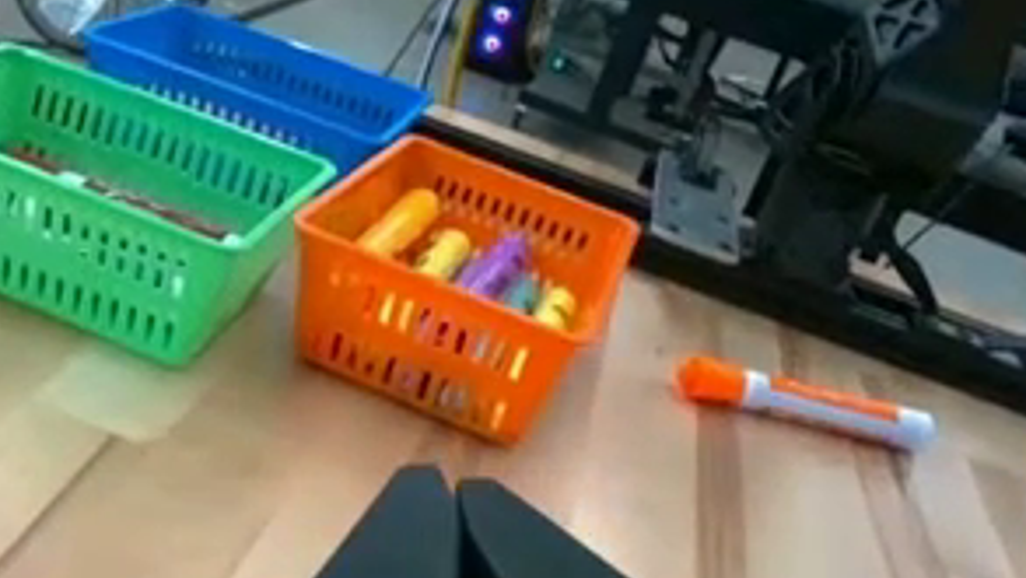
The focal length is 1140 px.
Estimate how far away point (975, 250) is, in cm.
86.4
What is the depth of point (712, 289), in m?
0.612
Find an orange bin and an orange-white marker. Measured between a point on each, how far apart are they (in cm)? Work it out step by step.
Orange bin: pixel (439, 348), depth ≈ 39.6 cm
Orange-white marker: pixel (712, 383), depth ≈ 48.9 cm
Offset in the image plane ≈ 12.5 cm
Depth offset = 48.9 - 39.6 = 9.3 cm
Straight-line distance = sqrt(offset in the image plane^2 + depth offset^2) = sqrt(12.5^2 + 9.3^2) = 15.6 cm
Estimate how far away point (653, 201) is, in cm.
67.5
